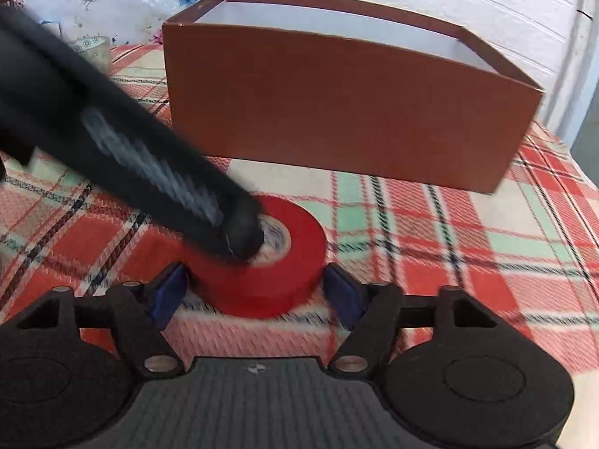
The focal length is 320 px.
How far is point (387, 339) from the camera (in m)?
0.064
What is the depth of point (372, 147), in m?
0.223
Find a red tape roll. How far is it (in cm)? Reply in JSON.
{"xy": [283, 275], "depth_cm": 12.5}
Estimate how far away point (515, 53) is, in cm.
40.3
